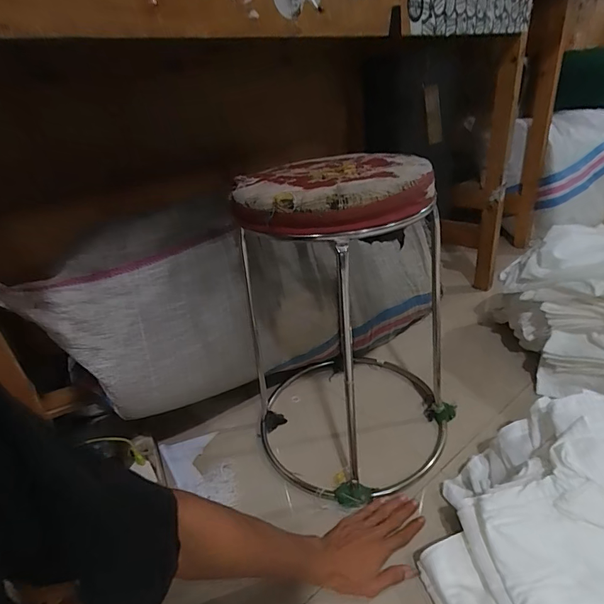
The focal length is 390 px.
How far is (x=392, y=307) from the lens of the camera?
35.97 inches

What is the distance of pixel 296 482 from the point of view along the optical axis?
2.142 feet

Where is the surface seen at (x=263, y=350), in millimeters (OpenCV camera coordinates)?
(-74, 92, 735)

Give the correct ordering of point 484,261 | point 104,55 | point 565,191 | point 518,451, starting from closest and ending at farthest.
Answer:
point 518,451
point 104,55
point 484,261
point 565,191

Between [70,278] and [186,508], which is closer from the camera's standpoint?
[186,508]

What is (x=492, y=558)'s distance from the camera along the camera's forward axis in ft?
1.47

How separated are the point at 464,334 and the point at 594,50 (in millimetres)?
1262

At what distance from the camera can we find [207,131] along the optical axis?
90.8 cm

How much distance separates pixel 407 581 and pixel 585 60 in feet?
5.86

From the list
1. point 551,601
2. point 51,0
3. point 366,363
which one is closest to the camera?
point 51,0

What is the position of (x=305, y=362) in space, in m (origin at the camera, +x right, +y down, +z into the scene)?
(0.007, 0.131, 0.830)

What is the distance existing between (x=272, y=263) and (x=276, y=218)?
0.987 ft

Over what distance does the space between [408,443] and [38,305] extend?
2.025ft

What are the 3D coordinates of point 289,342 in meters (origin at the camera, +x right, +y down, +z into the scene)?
(-0.025, 0.083, 0.788)

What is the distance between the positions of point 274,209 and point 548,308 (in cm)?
63.0

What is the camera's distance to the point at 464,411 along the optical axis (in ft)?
2.45

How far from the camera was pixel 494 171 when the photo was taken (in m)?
1.03

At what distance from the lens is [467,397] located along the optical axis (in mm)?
777

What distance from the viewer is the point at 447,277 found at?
1.27m

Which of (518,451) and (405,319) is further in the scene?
(405,319)

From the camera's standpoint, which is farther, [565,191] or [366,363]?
[565,191]

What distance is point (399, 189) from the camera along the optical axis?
0.43m

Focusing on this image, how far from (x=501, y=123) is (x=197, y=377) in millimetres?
935
